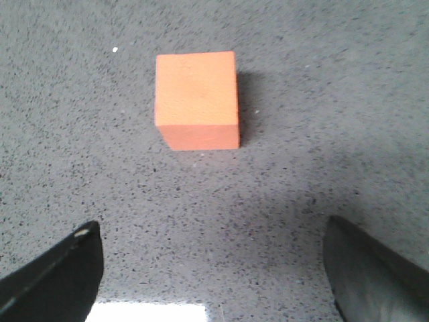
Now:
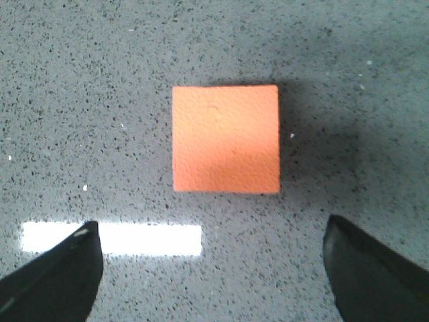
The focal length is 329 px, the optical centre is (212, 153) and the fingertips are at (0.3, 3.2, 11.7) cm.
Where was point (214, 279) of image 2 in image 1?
[194, 230]
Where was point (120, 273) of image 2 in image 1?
[112, 227]
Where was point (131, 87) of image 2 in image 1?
[130, 81]
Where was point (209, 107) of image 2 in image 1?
[183, 67]
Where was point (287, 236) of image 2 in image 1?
[257, 191]
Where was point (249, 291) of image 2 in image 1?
[224, 240]
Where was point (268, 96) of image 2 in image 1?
[226, 58]
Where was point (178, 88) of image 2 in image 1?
[160, 56]
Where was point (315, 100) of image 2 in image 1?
[273, 85]
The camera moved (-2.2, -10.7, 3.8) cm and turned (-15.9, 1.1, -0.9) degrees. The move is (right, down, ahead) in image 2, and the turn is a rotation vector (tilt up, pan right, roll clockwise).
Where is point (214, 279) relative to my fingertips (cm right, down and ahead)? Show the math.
In image 1: (194, 230)
Lens distortion: small
Without the rotation = (194, 230) rotated by (15.9, -1.1, 0.9) degrees = (188, 137)
Disparity in y = 137 − 279 = -142 px
Pixels from centre = 137 − 153 = -16 px
Depth = (focal length × move down − pixels from centre × move ahead) ÷ disparity = (329 × (-10.7) − (-16) × 3.8) ÷ (-142) = (-3520.3 − (-60.8)) ÷ (-142) = -3459.5 ÷ (-142) = 24.4 cm
Right of the camera = (x − centre x) × depth ÷ focal length = (214 − 212) × 24.4 ÷ 329 = 0.1 cm
Down from the camera = (y − centre y) × depth ÷ focal length = (279 − 153) × 24.4 ÷ 329 = 9.3 cm
Offset = (right, down, depth) − fingertips = (0.1, 9.3, 24.4) − (0.3, 3.2, 11.7) = (-0.2, 6.1, 12.7) cm
Between the fingers? no
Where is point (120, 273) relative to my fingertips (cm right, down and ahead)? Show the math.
In image 1: (112, 227)
Lens distortion: small
Without the rotation = (112, 227) rotated by (15.9, -1.1, 0.9) degrees = (107, 133)
Disparity in y = 133 − 273 = -140 px
Pixels from centre = 133 − 153 = -20 px
Depth = (focal length × move down − pixels from centre × move ahead) ÷ disparity = (329 × (-10.7) − (-20) × 3.8) ÷ (-140) = (-3520.3 − (-76)) ÷ (-140) = -3444.3 ÷ (-140) = 24.6 cm
Right of the camera = (x − centre x) × depth ÷ focal length = (120 − 212) × 24.6 ÷ 329 = -6.9 cm
Down from the camera = (y − centre y) × depth ÷ focal length = (273 − 153) × 24.6 ÷ 329 = 9.0 cm
Offset = (right, down, depth) − fingertips = (-6.9, 9.0, 24.6) − (0.3, 3.2, 11.7) = (-7.2, 5.8, 12.9) cm
Between the fingers? no
